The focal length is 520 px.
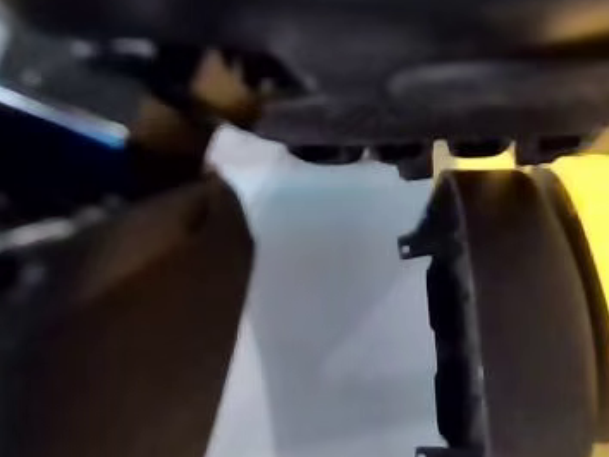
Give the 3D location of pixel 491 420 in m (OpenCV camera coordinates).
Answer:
(0.051, 0.052, 0.134)

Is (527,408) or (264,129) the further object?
(527,408)

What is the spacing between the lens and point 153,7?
55mm

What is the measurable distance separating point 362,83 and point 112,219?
0.030m

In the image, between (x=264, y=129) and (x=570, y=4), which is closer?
(x=570, y=4)

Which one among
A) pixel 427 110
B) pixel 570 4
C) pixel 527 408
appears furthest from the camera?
pixel 527 408

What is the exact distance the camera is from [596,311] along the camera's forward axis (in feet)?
0.458

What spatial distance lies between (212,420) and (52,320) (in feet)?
0.111

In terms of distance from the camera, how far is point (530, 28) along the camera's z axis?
4.8cm

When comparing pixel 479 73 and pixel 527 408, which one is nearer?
pixel 479 73

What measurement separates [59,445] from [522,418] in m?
0.118

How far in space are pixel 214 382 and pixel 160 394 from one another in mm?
10

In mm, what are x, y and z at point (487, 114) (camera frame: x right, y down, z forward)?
(24, -15, 66)

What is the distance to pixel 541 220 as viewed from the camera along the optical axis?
134mm

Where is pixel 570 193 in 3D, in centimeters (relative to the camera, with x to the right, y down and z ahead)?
(7.4, -1.0, 13.7)

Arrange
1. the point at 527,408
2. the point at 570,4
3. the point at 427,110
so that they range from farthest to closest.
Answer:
the point at 527,408 > the point at 427,110 > the point at 570,4

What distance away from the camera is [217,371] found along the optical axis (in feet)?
0.241

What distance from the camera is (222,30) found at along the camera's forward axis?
0.183 ft

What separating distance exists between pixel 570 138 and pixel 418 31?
0.043 metres

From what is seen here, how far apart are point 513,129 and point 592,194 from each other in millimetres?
73

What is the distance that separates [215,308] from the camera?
0.069 meters

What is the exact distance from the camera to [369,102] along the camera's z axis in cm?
6.5

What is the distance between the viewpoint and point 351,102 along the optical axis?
65 mm
